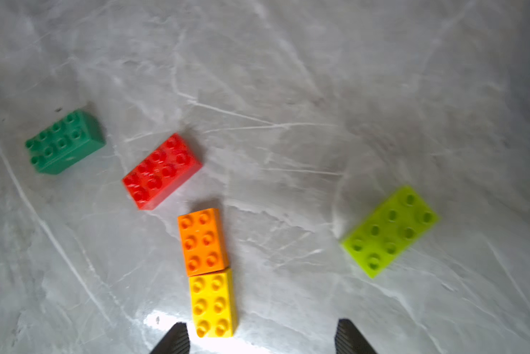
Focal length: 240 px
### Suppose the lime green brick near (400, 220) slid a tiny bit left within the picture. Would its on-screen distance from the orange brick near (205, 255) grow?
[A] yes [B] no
[B] no

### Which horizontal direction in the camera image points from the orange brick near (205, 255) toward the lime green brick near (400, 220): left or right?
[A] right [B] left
[A] right

